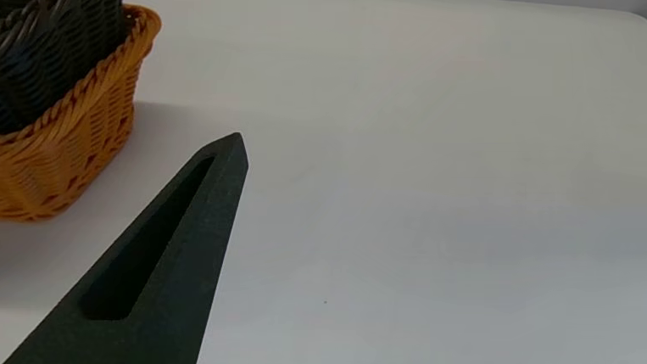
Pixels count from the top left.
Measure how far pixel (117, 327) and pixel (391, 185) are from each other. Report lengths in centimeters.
Around 33.7 cm.
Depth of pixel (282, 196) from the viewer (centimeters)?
Somewhere near 40.1 cm.
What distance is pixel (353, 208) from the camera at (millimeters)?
Roughly 388 mm.
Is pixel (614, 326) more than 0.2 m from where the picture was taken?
yes
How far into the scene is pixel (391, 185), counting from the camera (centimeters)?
It's 40.6 cm away.
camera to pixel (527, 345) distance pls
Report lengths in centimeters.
29.3 cm from the camera.
